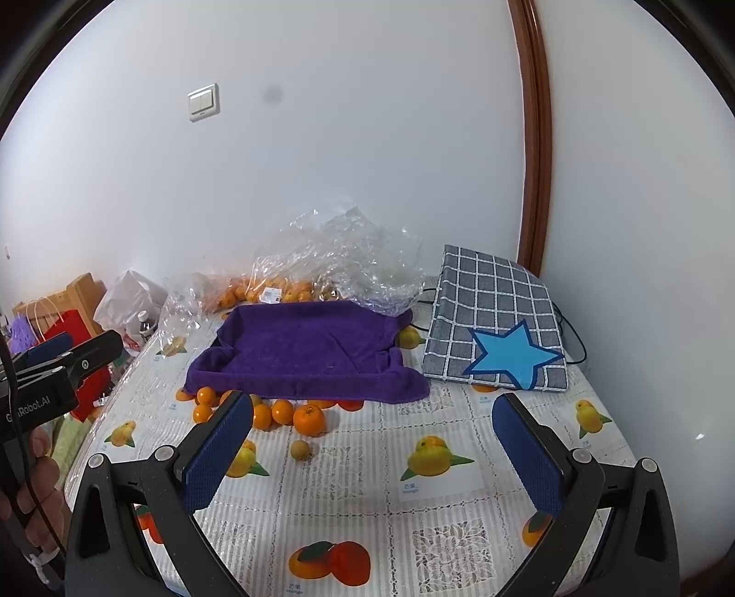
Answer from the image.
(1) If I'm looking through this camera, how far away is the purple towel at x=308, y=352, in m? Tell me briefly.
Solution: Measured from the camera, the purple towel at x=308, y=352 is 0.478 metres away.
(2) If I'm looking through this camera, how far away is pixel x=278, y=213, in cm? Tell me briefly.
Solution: From the lens, pixel x=278, y=213 is about 63.5 centimetres away.
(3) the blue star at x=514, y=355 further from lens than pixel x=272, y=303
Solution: nope
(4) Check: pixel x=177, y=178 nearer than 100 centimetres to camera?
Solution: yep
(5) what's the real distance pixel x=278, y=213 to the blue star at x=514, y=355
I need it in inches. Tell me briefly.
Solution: Taking depth into account, pixel x=278, y=213 and the blue star at x=514, y=355 are 23.5 inches apart.
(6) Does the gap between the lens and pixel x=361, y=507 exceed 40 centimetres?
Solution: nope
